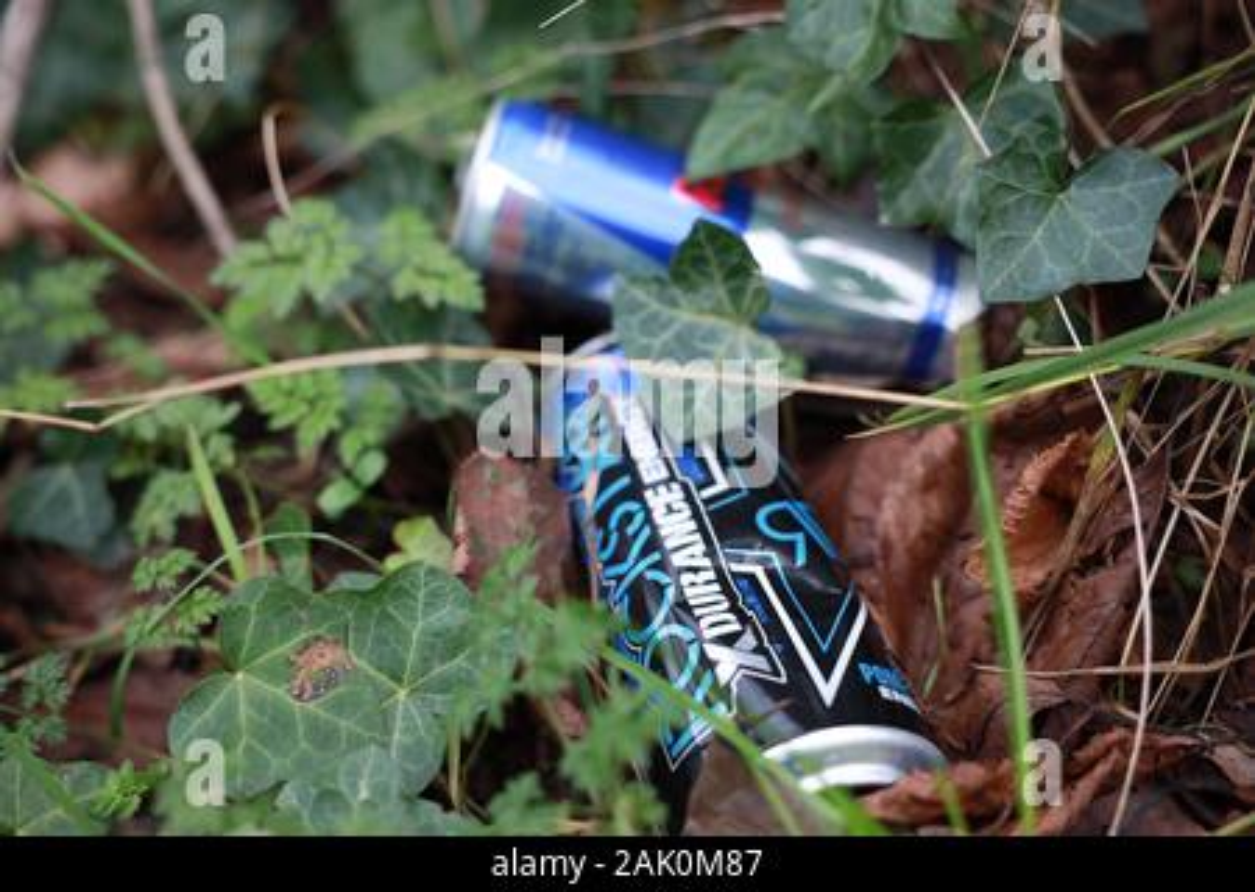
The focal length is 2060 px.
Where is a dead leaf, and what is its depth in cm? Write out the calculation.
Location: (946, 558)
Edge pixels: (918, 430), (1069, 701)
Apparent size = √((1069 − 918)² + (701 − 430)²) = 310 px
True size ≈ 8.4 cm
Depth = focal length × true size ÷ apparent size = 2060 × 8.4 ÷ 310 = 55.8 cm
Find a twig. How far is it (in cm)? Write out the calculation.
Location: (495, 352)
Edge pixels: (76, 402), (955, 402)
Apparent size = 955 − 76 = 879 px
True size ≈ 23.8 cm
Depth = focal length × true size ÷ apparent size = 2060 × 23.8 ÷ 879 = 55.8 cm
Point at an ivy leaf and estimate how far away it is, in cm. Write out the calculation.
Location: (333, 678)
Edge pixels: (171, 731), (469, 634)
Apparent size = √((469 − 171)² + (731 − 634)²) = 313 px
True size ≈ 7.8 cm
Depth = focal length × true size ÷ apparent size = 2060 × 7.8 ÷ 313 = 51.3 cm
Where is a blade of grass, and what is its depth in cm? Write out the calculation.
Location: (999, 581)
Edge pixels: (966, 330), (1027, 832)
Apparent size = √((1027 − 966)² + (832 − 330)²) = 506 px
True size ≈ 11.5 cm
Depth = focal length × true size ÷ apparent size = 2060 × 11.5 ÷ 506 = 46.8 cm
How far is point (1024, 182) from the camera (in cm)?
53.9
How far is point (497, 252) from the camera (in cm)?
63.1
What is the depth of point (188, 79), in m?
0.752
